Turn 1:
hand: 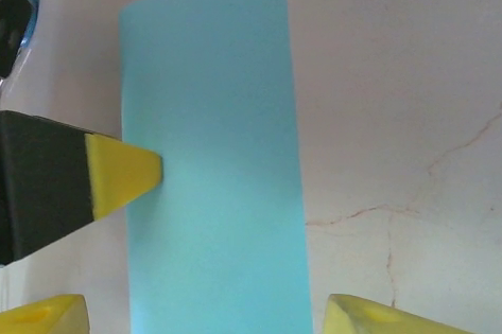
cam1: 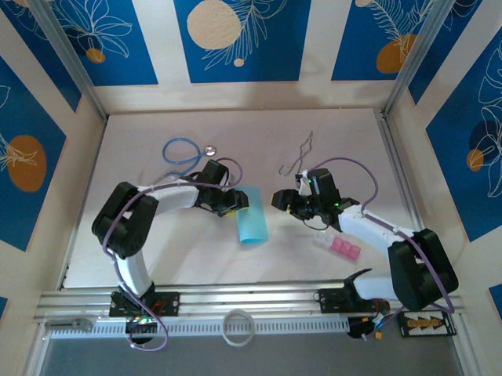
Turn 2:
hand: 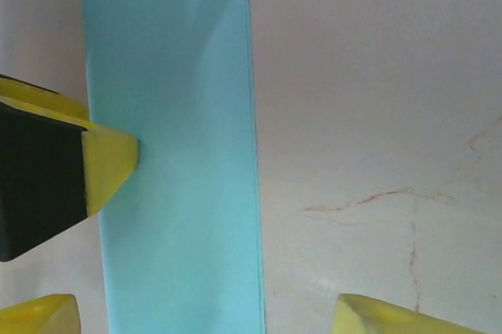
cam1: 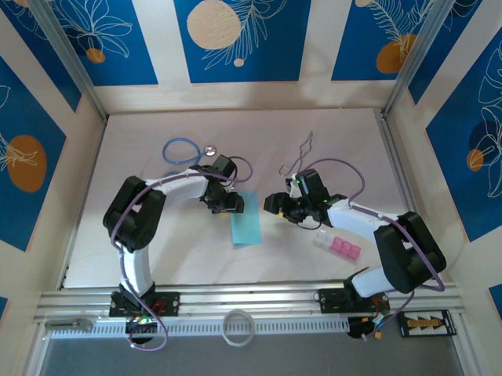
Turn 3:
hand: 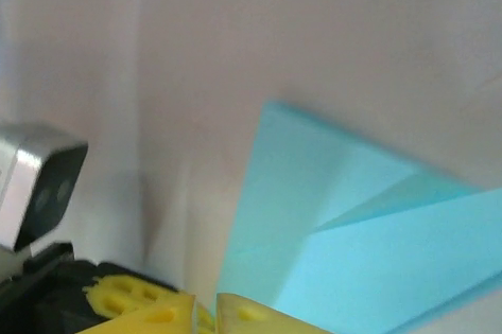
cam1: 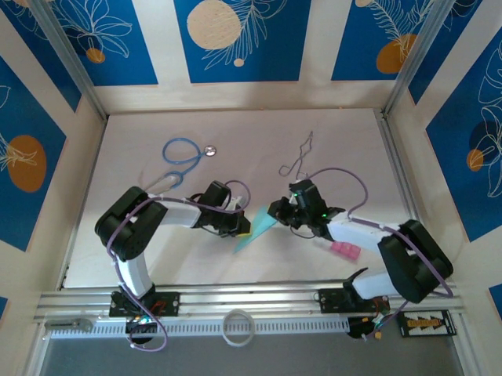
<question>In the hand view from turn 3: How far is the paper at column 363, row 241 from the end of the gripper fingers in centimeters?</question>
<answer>5.9 cm.</answer>
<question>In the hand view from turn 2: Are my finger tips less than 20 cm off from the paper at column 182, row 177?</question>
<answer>Yes.</answer>
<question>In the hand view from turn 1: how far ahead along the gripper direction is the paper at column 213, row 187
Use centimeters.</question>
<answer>9.7 cm.</answer>
